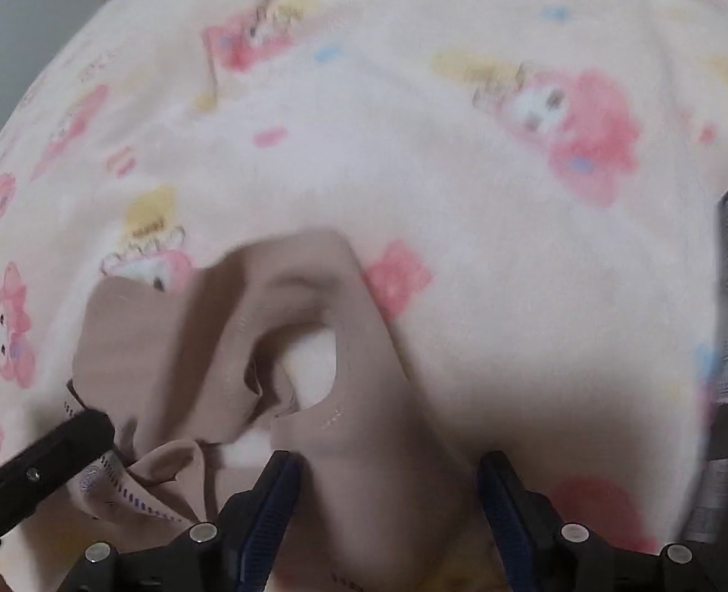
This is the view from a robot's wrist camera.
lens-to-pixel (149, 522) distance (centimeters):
12.2
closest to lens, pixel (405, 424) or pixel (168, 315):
pixel (405, 424)
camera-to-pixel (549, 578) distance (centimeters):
5.5
